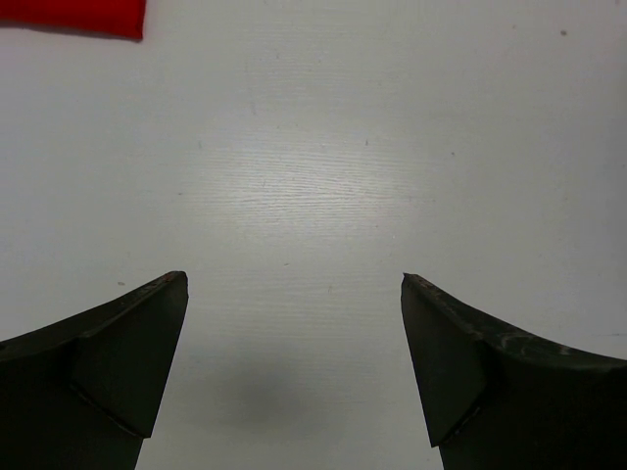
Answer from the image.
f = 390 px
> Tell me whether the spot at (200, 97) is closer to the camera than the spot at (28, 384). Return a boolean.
False
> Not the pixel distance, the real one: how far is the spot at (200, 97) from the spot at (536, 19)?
~0.367 m
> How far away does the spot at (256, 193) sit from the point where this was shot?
Around 0.378 m.
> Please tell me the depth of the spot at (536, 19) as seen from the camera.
0.410 m or so.
